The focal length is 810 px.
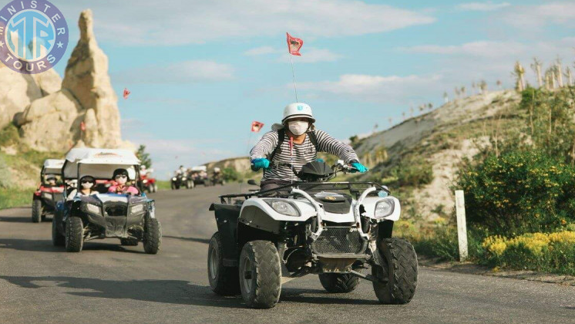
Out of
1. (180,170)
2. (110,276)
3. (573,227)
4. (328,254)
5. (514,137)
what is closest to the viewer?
(328,254)

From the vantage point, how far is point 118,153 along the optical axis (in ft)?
67.9

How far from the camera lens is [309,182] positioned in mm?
9053

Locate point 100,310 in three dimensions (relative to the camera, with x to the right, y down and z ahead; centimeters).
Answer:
(-202, 161, 878)

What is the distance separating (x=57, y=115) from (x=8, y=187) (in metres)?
20.6

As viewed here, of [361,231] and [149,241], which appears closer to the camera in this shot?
[361,231]

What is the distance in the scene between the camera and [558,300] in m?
9.54

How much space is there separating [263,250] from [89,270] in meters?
6.09

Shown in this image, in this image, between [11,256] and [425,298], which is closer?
[425,298]

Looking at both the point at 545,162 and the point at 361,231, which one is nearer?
the point at 361,231

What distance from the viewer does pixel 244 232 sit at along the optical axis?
9.55m

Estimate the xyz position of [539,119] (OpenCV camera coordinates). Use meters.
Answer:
(7.26, -1.23, 23.23)

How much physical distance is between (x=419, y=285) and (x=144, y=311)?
14.8ft

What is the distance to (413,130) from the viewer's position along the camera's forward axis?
226 feet

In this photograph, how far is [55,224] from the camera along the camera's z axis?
61.8ft

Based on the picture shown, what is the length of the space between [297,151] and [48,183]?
65.3ft

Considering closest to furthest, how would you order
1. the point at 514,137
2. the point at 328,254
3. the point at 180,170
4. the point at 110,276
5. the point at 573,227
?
the point at 328,254, the point at 110,276, the point at 573,227, the point at 514,137, the point at 180,170

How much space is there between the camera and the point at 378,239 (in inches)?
359

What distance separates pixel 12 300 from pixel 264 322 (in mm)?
3620

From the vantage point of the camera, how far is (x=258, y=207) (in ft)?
28.7

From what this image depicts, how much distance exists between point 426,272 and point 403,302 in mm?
5129

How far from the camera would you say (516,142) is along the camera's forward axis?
74.8 ft

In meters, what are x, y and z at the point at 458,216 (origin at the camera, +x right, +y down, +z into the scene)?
(3.30, 1.05, 15.62)
